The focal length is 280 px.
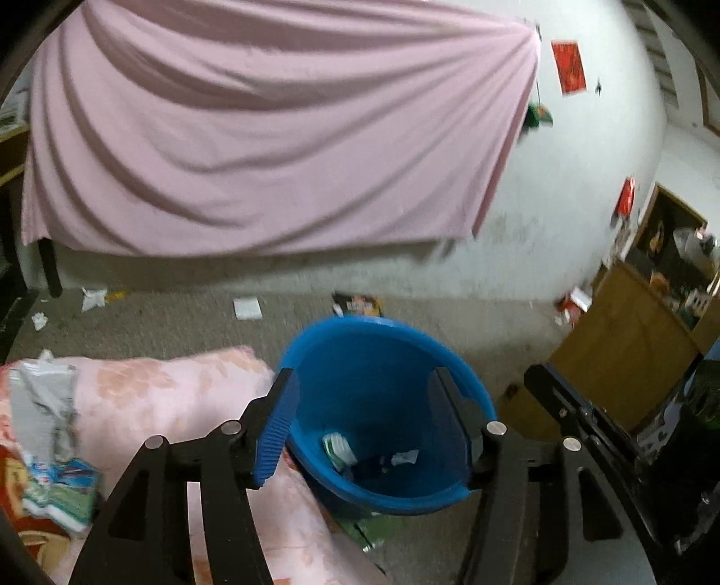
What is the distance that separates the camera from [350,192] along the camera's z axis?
2.744 ft

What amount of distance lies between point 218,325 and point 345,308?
1.702 ft

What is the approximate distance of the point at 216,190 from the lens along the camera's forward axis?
675 millimetres

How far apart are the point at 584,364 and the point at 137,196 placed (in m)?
1.402

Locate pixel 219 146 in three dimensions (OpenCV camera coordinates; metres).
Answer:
(-0.401, -0.446, 0.617)

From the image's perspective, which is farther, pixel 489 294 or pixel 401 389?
pixel 489 294

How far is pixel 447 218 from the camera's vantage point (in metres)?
1.031

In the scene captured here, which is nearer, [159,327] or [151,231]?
[151,231]

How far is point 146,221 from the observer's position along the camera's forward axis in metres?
0.607

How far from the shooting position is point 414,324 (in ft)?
3.936

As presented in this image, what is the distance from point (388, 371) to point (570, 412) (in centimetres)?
32.1

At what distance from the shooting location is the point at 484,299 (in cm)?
163.3

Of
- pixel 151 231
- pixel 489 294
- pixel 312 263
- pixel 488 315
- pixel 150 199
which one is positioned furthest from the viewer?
pixel 489 294

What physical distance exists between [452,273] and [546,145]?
90.2 cm

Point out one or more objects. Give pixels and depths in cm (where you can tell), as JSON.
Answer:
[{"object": "wooden cabinet", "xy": [630, 342]}, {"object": "blue plastic bin", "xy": [383, 360], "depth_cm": 41.3}, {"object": "pink sheet", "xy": [270, 135], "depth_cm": 66.2}, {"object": "pink floral blanket", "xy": [180, 392], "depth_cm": 17.4}, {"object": "green-white wrapper", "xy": [340, 450], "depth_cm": 45.3}]

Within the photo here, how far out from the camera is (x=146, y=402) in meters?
0.155

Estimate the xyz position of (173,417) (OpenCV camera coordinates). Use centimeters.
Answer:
(-13.8, 8.5, 15.8)

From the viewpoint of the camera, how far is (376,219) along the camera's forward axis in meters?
0.934
